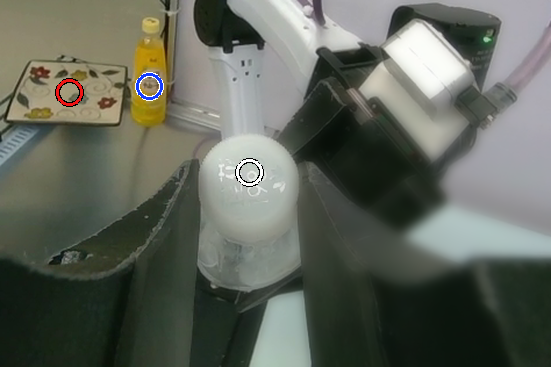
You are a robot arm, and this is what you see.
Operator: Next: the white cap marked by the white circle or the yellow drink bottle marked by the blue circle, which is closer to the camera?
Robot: the white cap
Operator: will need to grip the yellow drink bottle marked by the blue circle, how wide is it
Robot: 2.3 in
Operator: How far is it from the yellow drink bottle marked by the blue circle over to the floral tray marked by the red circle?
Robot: 8.1 in
